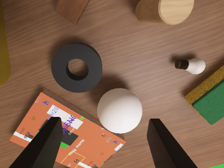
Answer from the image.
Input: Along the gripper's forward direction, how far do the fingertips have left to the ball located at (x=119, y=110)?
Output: The ball located at (x=119, y=110) is 75 millimeters ahead.
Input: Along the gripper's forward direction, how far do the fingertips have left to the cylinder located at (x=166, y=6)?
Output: The cylinder located at (x=166, y=6) is 54 millimeters ahead.
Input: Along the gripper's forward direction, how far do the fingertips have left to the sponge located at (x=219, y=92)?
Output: The sponge located at (x=219, y=92) is 115 millimeters ahead.
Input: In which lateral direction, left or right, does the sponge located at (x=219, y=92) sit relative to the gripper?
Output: Right, no doubt.
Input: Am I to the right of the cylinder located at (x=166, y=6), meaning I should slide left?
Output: No
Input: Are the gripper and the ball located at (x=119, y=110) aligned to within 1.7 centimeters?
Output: No
